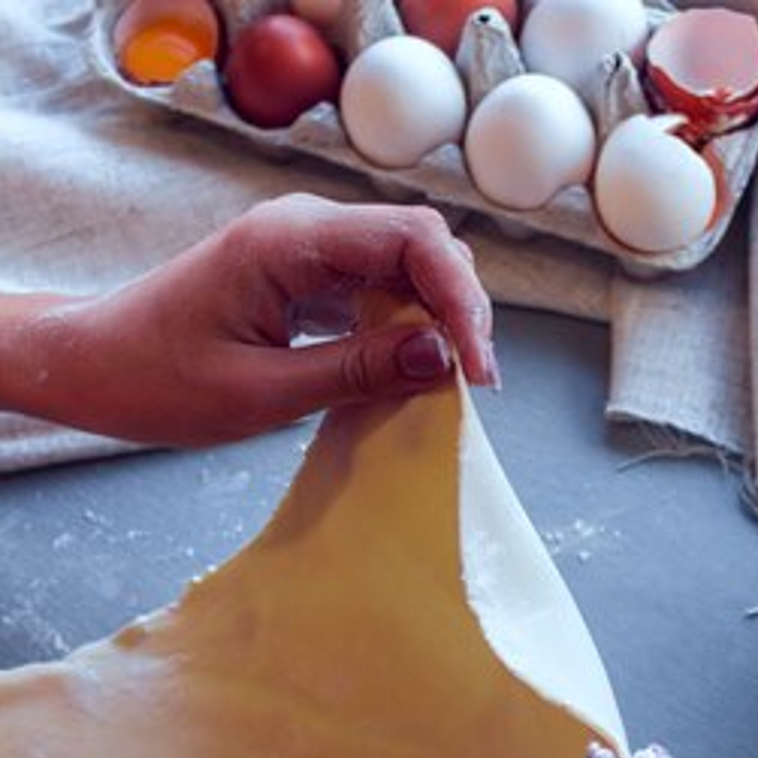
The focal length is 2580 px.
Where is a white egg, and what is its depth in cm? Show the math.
Location: (653, 185)
Edge pixels: (629, 119), (677, 249)
Apparent span = √((677 − 629)² + (249 − 119)²) = 139 px
Physical span ≈ 5.9 cm
Depth = focal length × physical span / apparent span = 2580 × 5.9 / 139 = 109.5 cm
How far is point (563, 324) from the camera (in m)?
1.147
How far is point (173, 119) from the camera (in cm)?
118.8
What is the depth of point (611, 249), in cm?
112.4
